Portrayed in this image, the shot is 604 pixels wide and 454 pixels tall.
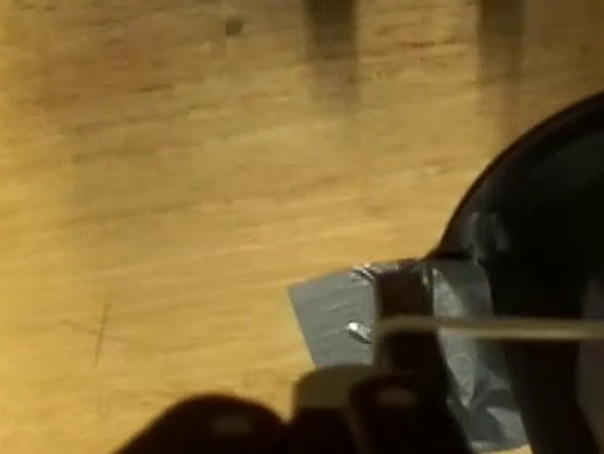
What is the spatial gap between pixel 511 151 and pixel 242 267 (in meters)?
0.066

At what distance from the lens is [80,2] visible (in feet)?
0.713

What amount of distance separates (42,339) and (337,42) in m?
0.102

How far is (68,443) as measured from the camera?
287 millimetres

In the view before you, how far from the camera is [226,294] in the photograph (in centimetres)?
26.2

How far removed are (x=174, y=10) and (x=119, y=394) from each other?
0.341 ft

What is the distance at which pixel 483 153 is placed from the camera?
0.800 feet

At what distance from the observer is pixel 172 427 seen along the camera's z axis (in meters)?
0.120

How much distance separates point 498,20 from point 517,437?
0.117 m

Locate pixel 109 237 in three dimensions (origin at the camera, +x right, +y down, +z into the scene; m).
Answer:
(-0.043, 0.002, 0.251)

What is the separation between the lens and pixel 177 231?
25.1 cm

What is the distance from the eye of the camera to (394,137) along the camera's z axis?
240 mm

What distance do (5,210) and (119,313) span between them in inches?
1.46

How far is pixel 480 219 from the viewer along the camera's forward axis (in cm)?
24.8

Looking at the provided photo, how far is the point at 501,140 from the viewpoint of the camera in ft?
0.795

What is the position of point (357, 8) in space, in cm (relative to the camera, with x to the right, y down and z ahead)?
(1.1, -4.3, 22.2)

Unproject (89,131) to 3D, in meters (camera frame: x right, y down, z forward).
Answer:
(-0.044, -0.020, 0.234)
